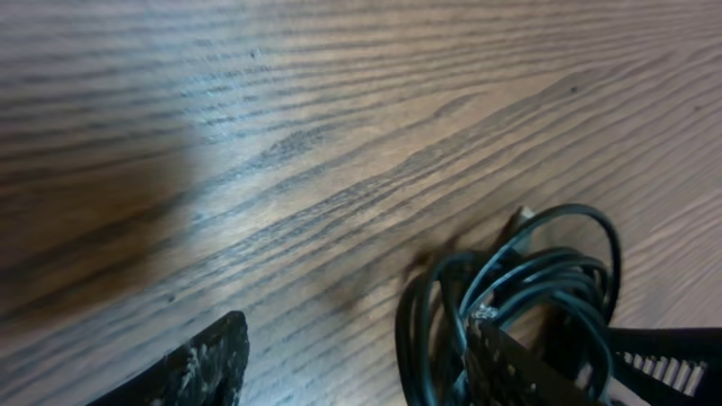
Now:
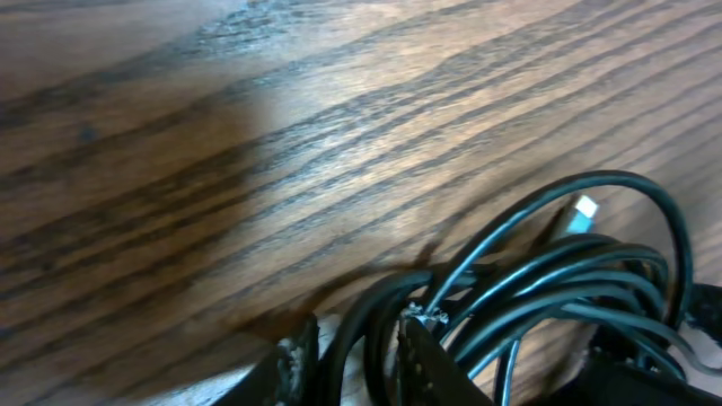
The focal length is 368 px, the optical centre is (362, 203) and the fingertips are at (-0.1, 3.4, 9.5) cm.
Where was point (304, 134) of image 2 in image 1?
[323, 209]
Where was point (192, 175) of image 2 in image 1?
[256, 238]
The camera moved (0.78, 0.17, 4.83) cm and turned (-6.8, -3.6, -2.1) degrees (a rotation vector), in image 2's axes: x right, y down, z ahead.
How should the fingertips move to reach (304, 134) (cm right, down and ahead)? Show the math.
Match in image 1: (323, 209)
Lens distortion: small
Corrected for the turn = (323, 209) rotated by (6.8, 3.6, 2.1) degrees = (347, 164)
Parallax in x = 347 − 304 = 43 px
Pixels from centre = 347 − 362 = -15 px
Depth = (focal length × move right − pixels from centre × move ahead) / parallax = (368 × 0.78 − (-15) × 4.83) / 43 = (287.04 − (-72.45)) / 43 = 359.49 / 43 = 8.4 cm
Right of the camera = (x − centre x) × depth / focal length = (304 − 362) × 8.4 / 368 = -1.3 cm
Down from the camera = (y − centre y) × depth / focal length = (134 − 203) × 8.4 / 368 = -1.6 cm
From the fingertips = (right, down, depth) − fingertips = (-1.3, -1.6, 8.4) − (-0.1, 3.4, 9.5) = (-1.2, -5.0, -1.1) cm
Between the fingers? no
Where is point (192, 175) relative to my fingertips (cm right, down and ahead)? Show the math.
Match in image 1: (256, 238)
Lens distortion: small
Corrected for the turn = (256, 238) rotated by (6.8, 3.6, 2.1) degrees = (281, 191)
Parallax in x = 281 − 192 = 89 px
Pixels from centre = 281 − 362 = -81 px
Depth = (focal length × move right − pixels from centre × move ahead) / parallax = (368 × 0.78 − (-81) × 4.83) / 89 = (287.04 − (-391.23)) / 89 = 678.27 / 89 = 7.6 cm
Right of the camera = (x − centre x) × depth / focal length = (192 − 362) × 7.6 / 368 = -3.5 cm
Down from the camera = (y − centre y) × depth / focal length = (175 − 203) × 7.6 / 368 = -0.6 cm
From the fingertips = (right, down, depth) − fingertips = (-3.5, -0.6, 7.6) − (-0.1, 3.4, 9.5) = (-3.4, -4.0, -1.9) cm
Between the fingers? no
